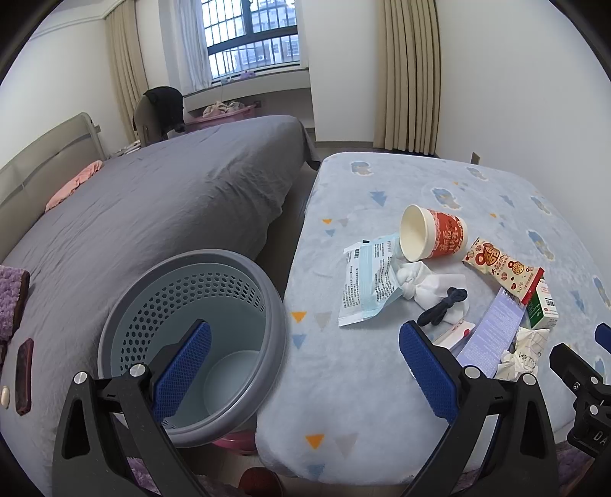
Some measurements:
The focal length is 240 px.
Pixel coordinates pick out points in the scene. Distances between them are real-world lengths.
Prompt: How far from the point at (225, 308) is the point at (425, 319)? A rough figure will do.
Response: Around 12 in

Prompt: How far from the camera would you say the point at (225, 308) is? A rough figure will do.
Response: Around 15 in

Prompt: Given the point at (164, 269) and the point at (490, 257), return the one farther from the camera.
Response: The point at (164, 269)

